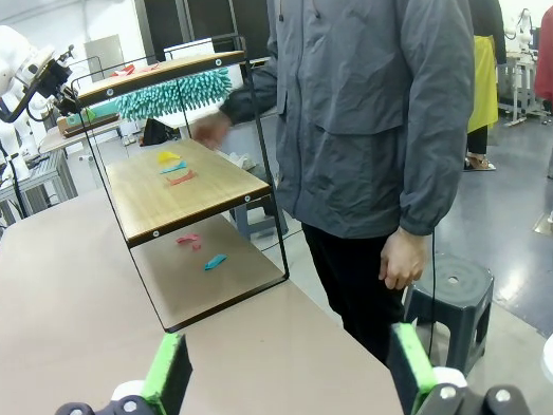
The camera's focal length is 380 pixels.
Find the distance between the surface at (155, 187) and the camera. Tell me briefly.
That's 0.59 metres.

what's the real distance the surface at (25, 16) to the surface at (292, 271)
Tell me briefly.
It comes to 5.68 metres.

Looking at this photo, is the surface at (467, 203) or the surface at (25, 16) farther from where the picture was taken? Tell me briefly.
I'd go with the surface at (25, 16).

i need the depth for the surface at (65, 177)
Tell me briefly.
2.43 metres or so.

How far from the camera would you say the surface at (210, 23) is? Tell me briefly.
Roughly 6.64 metres from the viewpoint.

